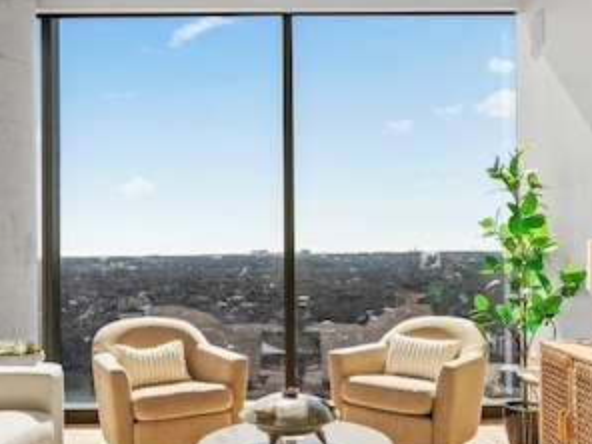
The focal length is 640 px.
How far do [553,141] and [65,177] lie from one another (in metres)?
3.50

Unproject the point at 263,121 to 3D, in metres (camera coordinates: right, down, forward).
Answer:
(-0.25, -0.75, 4.85)

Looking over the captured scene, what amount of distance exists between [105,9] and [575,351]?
3.87 meters

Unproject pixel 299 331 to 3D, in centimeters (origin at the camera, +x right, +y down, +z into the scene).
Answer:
(2, 83, 481)

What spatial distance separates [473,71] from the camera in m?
4.91

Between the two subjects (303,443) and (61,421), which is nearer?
(303,443)

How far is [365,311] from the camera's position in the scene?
15.8 ft

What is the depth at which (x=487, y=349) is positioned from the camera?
3.81 meters

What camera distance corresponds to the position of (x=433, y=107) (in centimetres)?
485

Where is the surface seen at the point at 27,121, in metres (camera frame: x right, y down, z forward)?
(-1.81, -0.67, 4.31)

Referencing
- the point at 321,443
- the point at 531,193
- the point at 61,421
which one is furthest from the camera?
the point at 531,193

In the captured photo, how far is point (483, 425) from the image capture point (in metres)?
4.52

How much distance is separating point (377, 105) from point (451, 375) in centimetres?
218

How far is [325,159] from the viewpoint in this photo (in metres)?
4.83

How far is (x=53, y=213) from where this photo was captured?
4.76 m

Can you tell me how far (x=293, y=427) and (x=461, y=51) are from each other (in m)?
3.46

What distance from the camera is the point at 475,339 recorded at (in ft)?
13.0

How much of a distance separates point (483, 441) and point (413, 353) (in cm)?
78

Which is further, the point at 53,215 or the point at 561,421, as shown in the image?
the point at 53,215

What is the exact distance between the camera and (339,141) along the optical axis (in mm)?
4843

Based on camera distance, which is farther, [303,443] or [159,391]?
[159,391]

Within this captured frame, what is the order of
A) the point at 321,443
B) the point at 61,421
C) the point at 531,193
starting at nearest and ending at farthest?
the point at 321,443 < the point at 61,421 < the point at 531,193

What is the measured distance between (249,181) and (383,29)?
1522mm
